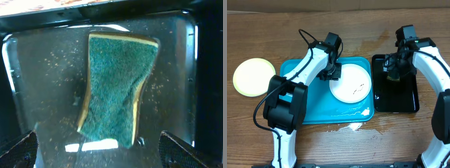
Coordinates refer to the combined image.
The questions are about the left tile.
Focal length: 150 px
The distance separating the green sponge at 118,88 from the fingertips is five centimetres.
